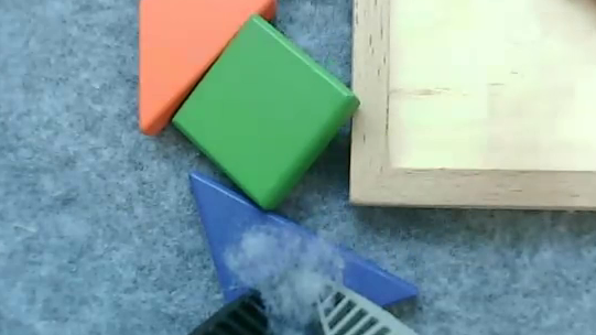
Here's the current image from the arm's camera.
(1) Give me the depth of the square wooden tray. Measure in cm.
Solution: Depth: 13.0 cm.
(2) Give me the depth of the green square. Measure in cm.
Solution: Depth: 11.9 cm.
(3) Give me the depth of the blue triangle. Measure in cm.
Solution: Depth: 12.4 cm.
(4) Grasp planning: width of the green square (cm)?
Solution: I'd put it at 3.5 cm.
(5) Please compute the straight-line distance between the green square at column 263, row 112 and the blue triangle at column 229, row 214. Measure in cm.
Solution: About 2.6 cm.
